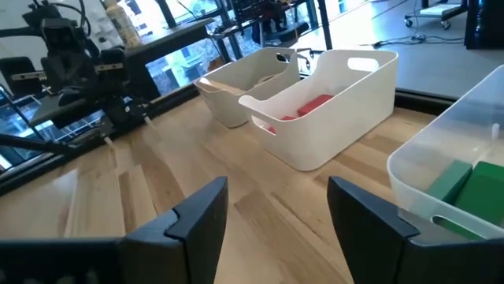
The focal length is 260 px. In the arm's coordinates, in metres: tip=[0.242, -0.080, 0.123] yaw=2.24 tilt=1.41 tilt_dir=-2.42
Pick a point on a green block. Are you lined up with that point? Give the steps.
Green block: at (446, 185)
Spot straight below the gripper: below the image
Gap right in the image ≈ 0.122 m
Gap up in the image ≈ 0.085 m
Image right, in the arm's axes = (cos(yaw), sin(yaw)) = (cos(2.24), sin(2.24)) = (-0.620, 0.784)
Image up, in the arm's axes = (-sin(yaw), cos(yaw)) = (-0.784, -0.620)
Move = gap right × image right + gap up × image up = 0.122 × (-0.620, 0.784) + 0.085 × (-0.784, -0.620) = (-0.142, 0.043) m
New position = tip + move = (0.242, -0.080) + (-0.142, 0.043) = (0.100, -0.037) m
Distance to move = √((-0.142)² + 0.043²) = 0.148 m
Lined up (within 0.02 m)? 0.148 ≥ 0.02, so no
